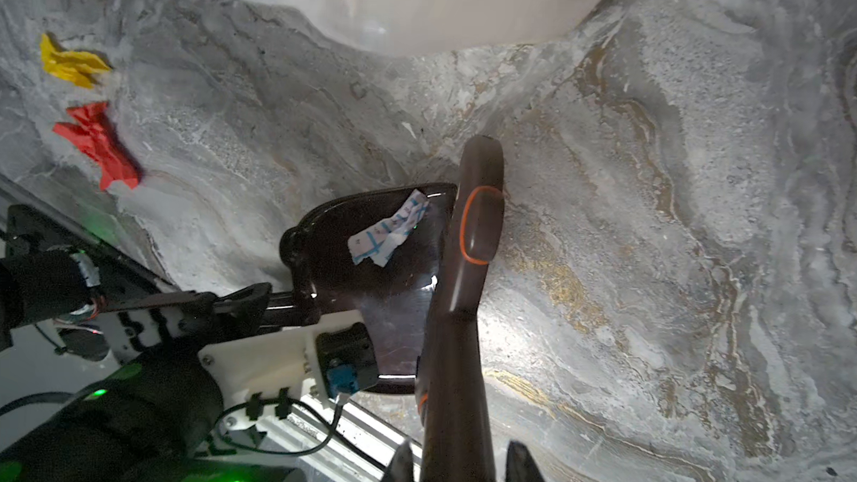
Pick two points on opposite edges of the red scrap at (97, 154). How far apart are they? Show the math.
Physical span ≈ 8.0 cm
Edges: (75, 107), (111, 183)
Apparent span = √((111 - 75)² + (183 - 107)²) = 84 px
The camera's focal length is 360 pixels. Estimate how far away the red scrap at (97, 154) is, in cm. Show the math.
Depth = focal length × physical span / apparent span = 360 × 8.0 / 84 = 34.3 cm
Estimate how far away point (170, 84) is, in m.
0.32
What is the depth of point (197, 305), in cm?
19.9
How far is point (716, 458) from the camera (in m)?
0.28
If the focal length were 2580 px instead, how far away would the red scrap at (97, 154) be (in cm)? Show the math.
Depth = focal length × physical span / apparent span = 2580 × 8.0 / 84 = 245.7 cm
